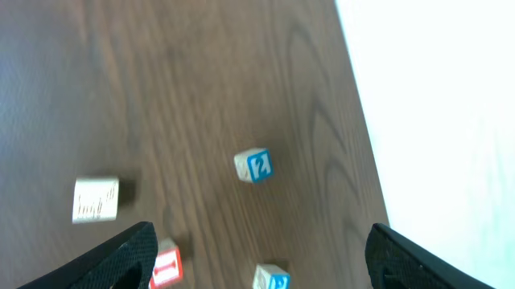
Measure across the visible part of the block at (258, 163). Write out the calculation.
Real span ≈ 4.0 cm
Edge pixels: (237, 169), (270, 161)
Apparent span = √((270 - 237)² + (169 - 161)²) = 34 px
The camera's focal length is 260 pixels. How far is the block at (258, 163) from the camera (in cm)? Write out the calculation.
Depth = focal length · real span / apparent span = 260 · 4.0 / 34 = 30.6 cm
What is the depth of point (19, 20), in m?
0.206
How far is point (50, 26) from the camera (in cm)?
21.6
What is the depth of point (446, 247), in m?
0.427
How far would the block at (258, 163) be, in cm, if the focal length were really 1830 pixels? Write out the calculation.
Depth = focal length · real span / apparent span = 1830 · 4.0 / 34 = 215.3 cm
